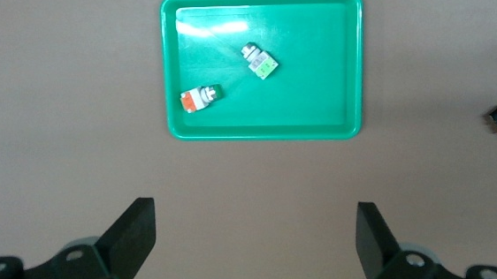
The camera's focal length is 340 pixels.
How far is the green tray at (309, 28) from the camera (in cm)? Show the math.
Real size: about 33.5 cm
Edge pixels: (164, 69), (360, 63)
Size in pixels = sqrt((360 - 164)^2 + (69 - 63)^2) = 196 px
Distance = focal length * real size / size in pixels = 340 * 33.5 / 196 = 58.1 cm
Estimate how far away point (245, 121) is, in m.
0.621
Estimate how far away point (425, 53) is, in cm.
58.9
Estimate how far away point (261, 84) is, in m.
0.609
